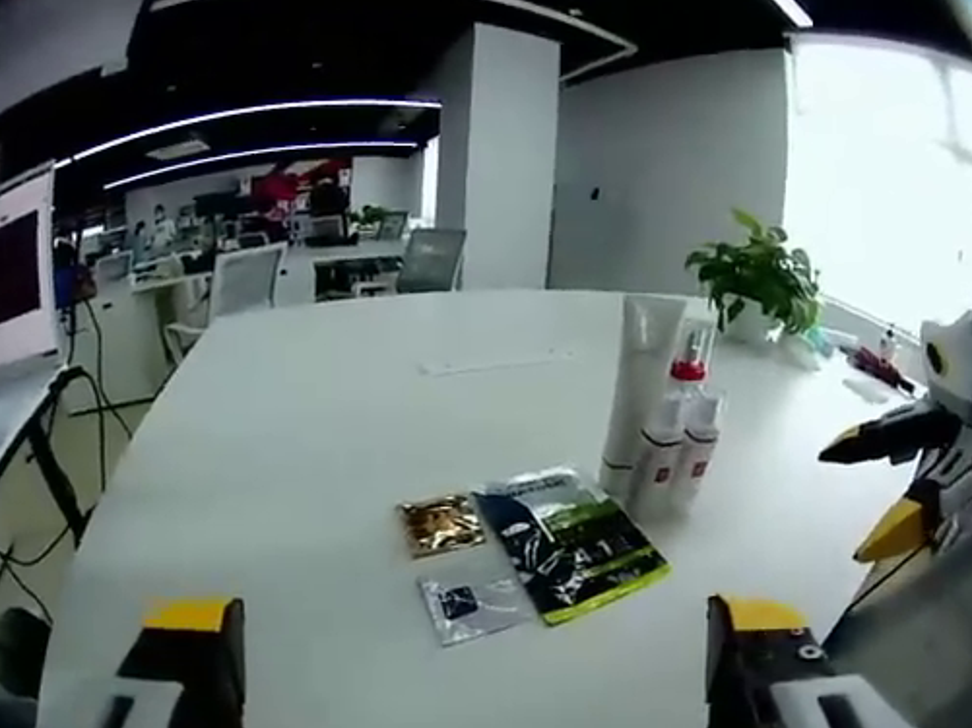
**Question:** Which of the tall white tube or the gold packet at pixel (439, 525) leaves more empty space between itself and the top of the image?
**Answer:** the gold packet

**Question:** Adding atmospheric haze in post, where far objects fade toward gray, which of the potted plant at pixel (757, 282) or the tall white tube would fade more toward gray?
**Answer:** the potted plant

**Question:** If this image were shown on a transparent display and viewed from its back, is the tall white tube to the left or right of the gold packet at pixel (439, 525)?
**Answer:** left

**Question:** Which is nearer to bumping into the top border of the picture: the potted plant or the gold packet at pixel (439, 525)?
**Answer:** the potted plant

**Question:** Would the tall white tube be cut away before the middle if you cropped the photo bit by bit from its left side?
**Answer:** no

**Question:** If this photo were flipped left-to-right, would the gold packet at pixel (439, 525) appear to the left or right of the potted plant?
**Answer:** right

